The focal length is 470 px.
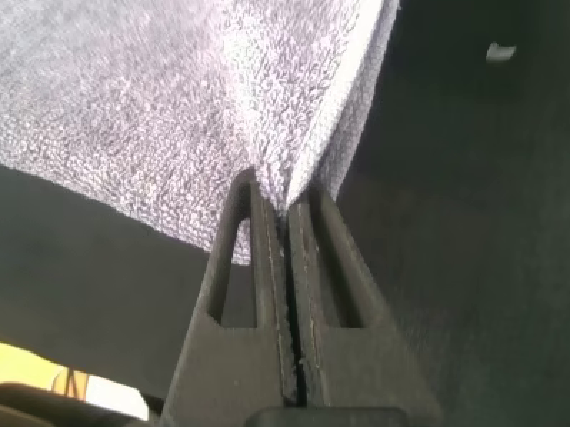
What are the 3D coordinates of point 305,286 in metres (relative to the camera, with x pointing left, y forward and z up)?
(-0.004, 0.093, -0.014)

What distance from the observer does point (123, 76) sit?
18.6 centimetres

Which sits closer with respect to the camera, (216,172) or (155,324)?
(216,172)

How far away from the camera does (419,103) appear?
8.65 inches

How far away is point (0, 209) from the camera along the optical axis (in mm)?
302

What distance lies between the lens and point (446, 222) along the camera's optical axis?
219 millimetres

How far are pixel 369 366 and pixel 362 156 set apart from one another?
16.0 cm

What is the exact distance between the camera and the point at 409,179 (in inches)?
8.77

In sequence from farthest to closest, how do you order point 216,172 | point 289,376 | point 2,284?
point 2,284 > point 216,172 > point 289,376

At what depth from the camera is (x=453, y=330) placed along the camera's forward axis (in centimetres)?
22.1

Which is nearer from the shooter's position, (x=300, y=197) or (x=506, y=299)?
(x=300, y=197)

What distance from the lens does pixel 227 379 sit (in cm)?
7.6

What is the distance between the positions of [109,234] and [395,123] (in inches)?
6.95

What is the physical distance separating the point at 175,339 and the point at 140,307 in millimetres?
28

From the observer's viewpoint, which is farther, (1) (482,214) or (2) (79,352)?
(2) (79,352)

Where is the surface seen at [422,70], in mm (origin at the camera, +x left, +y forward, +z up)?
(-63, 218, 66)

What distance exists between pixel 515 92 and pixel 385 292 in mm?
106

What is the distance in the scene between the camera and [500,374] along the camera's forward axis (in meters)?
0.22

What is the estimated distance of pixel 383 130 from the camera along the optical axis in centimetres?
22.5

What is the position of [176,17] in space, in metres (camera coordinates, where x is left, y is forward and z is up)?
(0.045, 0.188, 0.082)

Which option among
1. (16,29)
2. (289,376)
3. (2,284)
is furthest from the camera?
(2,284)

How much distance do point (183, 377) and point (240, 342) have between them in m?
0.01

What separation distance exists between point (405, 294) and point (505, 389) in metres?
0.06
